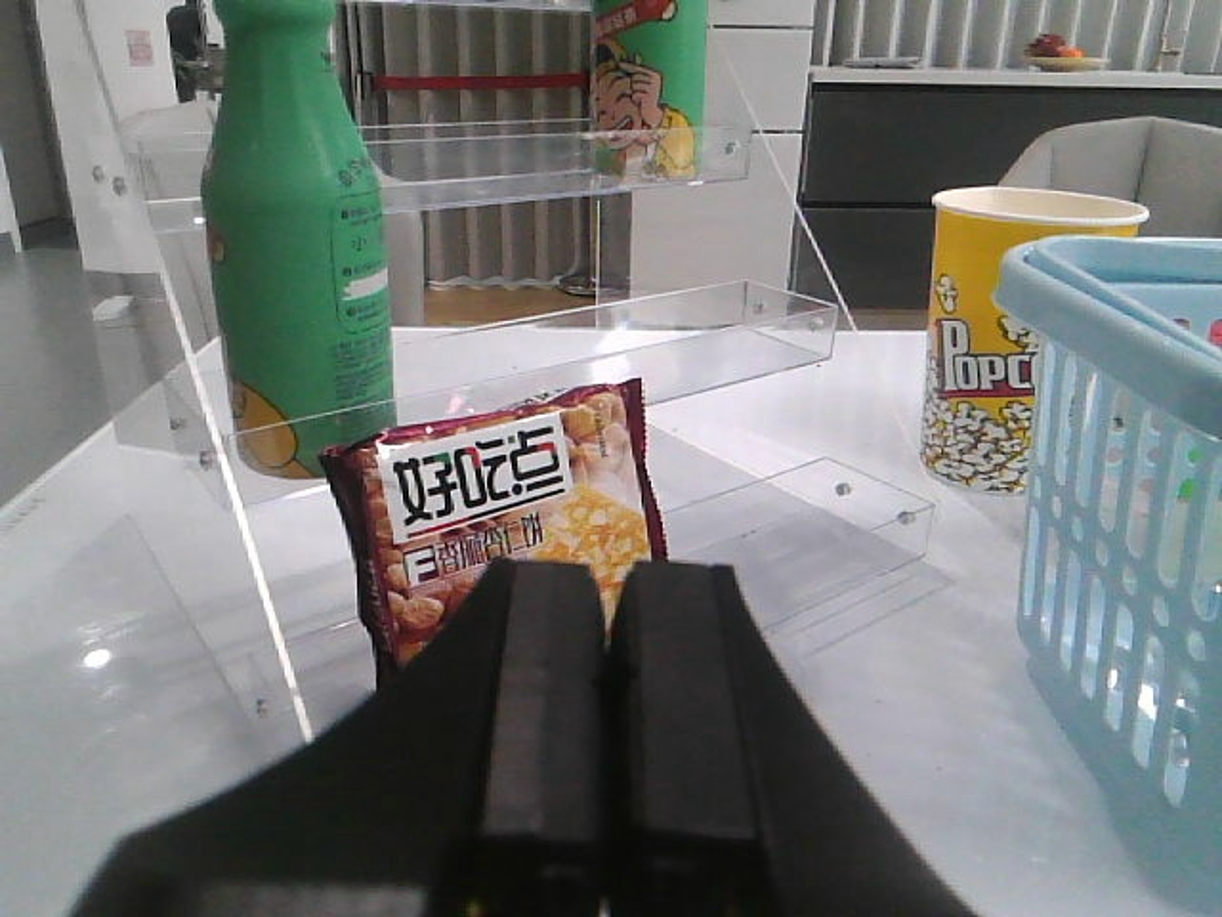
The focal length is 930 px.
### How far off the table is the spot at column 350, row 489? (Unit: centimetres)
11.2 cm

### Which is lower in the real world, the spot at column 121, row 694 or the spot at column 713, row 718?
The spot at column 121, row 694

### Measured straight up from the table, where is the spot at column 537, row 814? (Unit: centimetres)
21.1 cm

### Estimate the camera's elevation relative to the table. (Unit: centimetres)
26.5 cm

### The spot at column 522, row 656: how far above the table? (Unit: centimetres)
20.9 cm

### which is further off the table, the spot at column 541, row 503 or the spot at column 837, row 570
The spot at column 541, row 503

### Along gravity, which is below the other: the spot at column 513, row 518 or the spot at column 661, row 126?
The spot at column 513, row 518

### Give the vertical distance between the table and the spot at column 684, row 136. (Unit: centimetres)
21.7 cm

